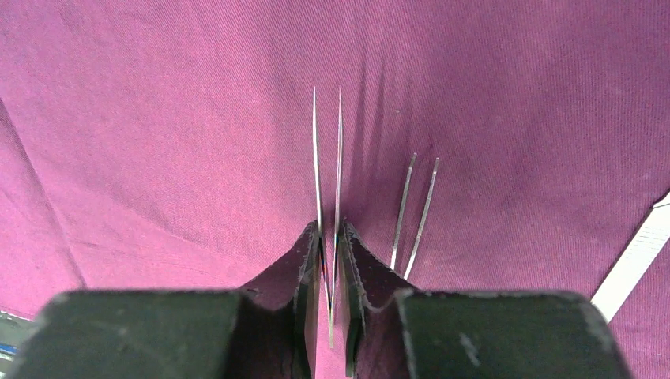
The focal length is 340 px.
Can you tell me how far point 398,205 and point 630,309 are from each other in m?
0.101

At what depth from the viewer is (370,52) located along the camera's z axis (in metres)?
0.111

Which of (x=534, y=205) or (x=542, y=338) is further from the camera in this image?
(x=534, y=205)

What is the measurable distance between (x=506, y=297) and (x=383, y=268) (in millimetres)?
61

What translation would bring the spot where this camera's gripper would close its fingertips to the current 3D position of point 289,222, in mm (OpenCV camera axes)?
(-18, -2, 7)

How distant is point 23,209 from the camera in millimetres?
204

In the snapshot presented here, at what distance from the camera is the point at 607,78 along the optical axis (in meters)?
0.099

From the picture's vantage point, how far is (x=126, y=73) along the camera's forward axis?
139 mm

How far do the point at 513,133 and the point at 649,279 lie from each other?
0.079 m

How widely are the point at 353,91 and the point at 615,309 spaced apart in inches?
5.33

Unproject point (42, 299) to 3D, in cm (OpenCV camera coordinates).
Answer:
(-22.1, 8.3, 25.7)

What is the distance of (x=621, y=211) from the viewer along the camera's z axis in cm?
11.6

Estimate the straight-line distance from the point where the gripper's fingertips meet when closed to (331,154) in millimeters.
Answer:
35

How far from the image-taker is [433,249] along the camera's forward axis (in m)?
0.144

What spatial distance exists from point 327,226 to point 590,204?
0.324ft

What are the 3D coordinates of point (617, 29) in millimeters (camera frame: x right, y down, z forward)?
(78, -44, 93)

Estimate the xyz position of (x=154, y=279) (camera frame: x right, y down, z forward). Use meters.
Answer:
(-0.109, 0.054, 0.207)

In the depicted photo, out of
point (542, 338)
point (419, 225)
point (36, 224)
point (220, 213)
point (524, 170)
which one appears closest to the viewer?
point (542, 338)

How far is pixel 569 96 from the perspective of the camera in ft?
0.339

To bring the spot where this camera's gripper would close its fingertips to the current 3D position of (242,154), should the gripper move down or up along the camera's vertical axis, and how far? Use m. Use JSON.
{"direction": "up", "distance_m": 0.032}

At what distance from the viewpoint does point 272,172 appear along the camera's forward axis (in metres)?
0.145

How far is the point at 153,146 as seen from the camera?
155 mm

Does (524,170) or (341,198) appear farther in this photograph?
(341,198)

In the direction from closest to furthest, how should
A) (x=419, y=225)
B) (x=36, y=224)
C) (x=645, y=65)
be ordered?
(x=645, y=65) < (x=419, y=225) < (x=36, y=224)

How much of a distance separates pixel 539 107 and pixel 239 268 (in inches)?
5.98

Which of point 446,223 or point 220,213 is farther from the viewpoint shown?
point 220,213

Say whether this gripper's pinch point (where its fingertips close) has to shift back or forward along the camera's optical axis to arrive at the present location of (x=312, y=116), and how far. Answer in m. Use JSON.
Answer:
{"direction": "back", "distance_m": 0.022}
